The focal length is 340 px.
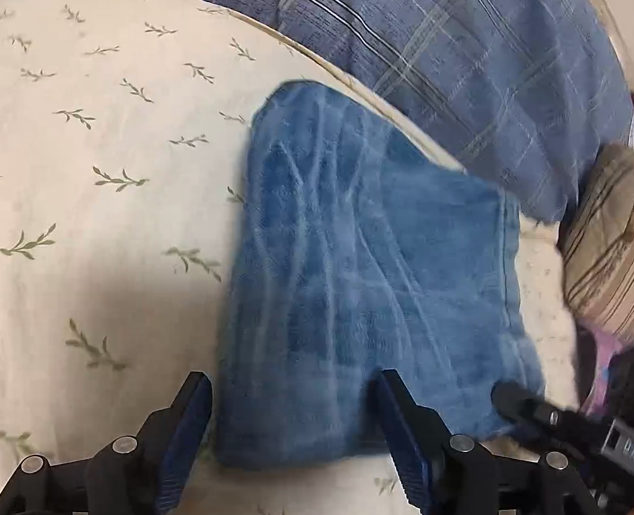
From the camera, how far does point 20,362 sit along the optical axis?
0.081m

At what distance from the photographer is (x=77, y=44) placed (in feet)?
0.500

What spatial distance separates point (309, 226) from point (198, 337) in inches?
2.51

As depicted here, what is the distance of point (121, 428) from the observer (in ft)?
0.309

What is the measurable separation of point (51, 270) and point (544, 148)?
0.594 metres

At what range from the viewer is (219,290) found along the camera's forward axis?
144 millimetres

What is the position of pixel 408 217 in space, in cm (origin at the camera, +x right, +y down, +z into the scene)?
(4.9, -2.2, 17.7)

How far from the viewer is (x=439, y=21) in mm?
314

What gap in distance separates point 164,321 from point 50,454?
0.230 ft

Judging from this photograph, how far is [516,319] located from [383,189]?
12.2cm

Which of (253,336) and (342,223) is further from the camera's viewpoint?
(342,223)

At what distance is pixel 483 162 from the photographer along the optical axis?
0.439 m

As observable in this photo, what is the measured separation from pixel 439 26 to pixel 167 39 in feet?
0.991

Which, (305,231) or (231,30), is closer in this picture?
(305,231)

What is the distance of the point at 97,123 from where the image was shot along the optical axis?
14.3 centimetres

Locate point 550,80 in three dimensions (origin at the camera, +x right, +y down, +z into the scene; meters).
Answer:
(0.336, -0.260, 0.354)

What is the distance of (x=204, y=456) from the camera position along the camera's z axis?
0.355 feet

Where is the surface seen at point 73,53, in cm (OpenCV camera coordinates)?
(-15.2, -13.8, 14.9)

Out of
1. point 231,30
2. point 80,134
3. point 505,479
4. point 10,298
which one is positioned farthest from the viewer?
point 231,30

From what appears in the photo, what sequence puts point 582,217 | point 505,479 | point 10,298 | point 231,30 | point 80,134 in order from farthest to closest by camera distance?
point 582,217 → point 231,30 → point 80,134 → point 10,298 → point 505,479

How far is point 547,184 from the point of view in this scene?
0.468 meters

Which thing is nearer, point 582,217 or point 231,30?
point 231,30

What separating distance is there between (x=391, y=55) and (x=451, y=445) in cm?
38.7
